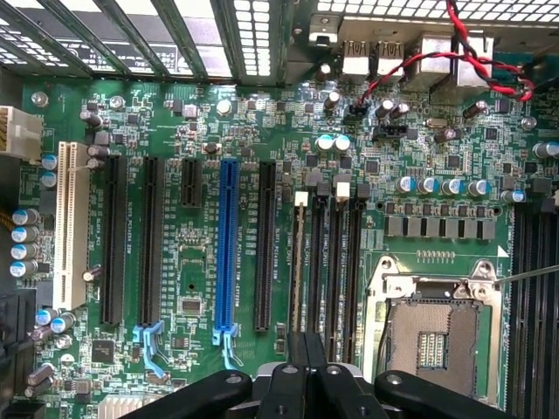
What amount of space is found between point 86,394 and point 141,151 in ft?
0.452

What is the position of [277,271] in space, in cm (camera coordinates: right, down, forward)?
(-0.1, 3.2, 19.1)

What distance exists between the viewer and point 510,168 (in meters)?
0.193

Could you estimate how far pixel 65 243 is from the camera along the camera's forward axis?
0.175 metres

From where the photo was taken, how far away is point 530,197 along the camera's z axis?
0.629ft

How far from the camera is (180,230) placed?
190 mm

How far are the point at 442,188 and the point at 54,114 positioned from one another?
21.9 cm

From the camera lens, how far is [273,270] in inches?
7.53

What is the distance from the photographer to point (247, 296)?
191 millimetres

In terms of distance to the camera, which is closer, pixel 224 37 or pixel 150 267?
pixel 224 37

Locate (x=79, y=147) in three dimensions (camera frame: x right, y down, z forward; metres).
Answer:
(-0.102, -0.034, 0.175)

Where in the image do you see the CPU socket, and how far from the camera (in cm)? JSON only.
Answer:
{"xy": [431, 335], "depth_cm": 19.2}

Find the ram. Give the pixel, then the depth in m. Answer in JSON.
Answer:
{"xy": [299, 262], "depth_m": 0.191}

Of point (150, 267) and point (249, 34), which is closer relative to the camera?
point (249, 34)

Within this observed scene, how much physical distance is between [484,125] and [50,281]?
0.848 feet

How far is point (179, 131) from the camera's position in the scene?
0.624ft

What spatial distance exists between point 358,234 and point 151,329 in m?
0.121

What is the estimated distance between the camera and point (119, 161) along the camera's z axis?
179 millimetres

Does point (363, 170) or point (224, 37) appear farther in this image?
point (363, 170)
